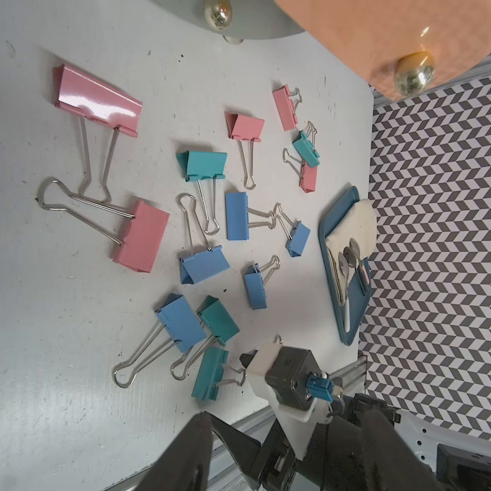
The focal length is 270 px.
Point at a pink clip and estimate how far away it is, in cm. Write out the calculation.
Position in the image: (88, 97)
Endpoints: (88, 119), (104, 82)
Span in pixels = √((104 − 88)² + (119 − 82)²) = 40 px
Real span ≈ 2.8 cm
Depth = focal length × real span ÷ span in pixels = 270 × 2.8 ÷ 40 = 18.9 cm
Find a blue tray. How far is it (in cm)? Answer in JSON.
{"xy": [334, 215], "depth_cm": 58.6}
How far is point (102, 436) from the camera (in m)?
0.219
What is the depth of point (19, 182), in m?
0.173
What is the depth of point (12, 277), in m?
0.172
